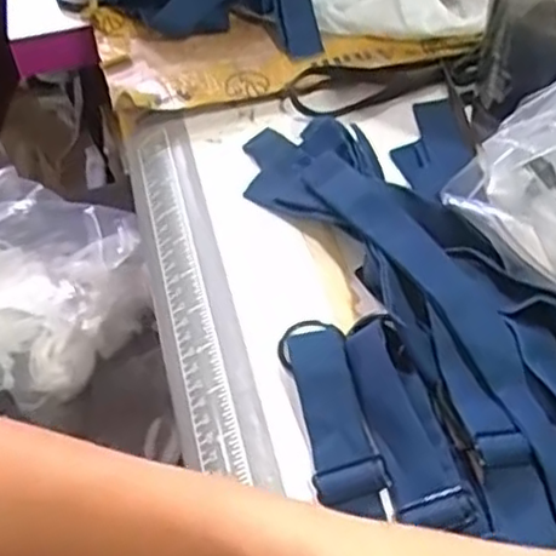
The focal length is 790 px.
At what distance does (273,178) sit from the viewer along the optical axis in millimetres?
470

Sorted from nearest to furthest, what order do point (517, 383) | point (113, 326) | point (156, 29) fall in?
point (517, 383) → point (156, 29) → point (113, 326)

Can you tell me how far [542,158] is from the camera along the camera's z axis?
0.382 meters

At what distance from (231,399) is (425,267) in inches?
4.44

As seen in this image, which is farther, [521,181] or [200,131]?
[200,131]

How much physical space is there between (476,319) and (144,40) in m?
0.343

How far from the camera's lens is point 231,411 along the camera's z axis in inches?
15.11

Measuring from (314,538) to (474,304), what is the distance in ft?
0.591

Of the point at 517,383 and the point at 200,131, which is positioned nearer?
the point at 517,383

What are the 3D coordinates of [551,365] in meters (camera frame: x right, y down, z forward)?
(0.126, 0.039, 0.372)

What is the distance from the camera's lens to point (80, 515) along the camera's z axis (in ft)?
0.869

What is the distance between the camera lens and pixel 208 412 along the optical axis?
390mm

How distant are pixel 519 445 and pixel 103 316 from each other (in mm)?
455

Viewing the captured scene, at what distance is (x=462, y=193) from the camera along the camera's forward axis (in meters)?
0.408

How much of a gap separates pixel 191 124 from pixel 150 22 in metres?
0.109

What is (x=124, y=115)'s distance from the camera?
52.5 cm

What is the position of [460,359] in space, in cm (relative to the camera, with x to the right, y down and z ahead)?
(8.4, 3.7, 36.9)

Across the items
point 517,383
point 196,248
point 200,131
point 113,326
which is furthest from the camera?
point 113,326

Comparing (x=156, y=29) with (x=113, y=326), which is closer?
(x=156, y=29)

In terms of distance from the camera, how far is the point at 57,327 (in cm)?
71.9

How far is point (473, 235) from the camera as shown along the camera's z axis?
0.392 metres

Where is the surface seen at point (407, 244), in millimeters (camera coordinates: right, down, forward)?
(64, -17, 394)

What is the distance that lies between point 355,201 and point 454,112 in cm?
13.5
